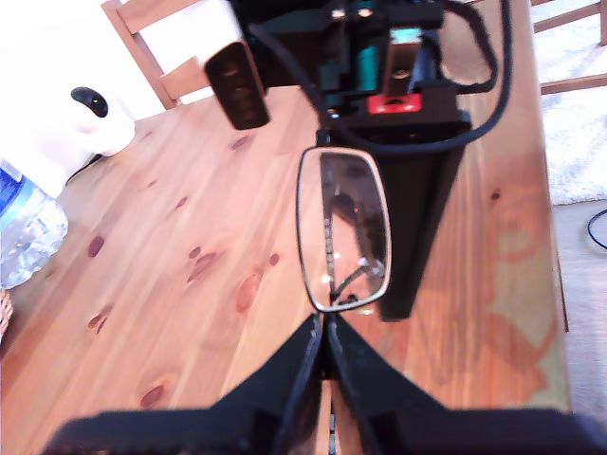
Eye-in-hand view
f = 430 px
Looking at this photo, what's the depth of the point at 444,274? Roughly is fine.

Around 12 inches

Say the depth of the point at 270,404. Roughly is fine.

Around 3 inches

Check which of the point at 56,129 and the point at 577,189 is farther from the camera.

The point at 577,189

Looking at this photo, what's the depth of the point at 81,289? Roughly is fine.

Around 20 inches

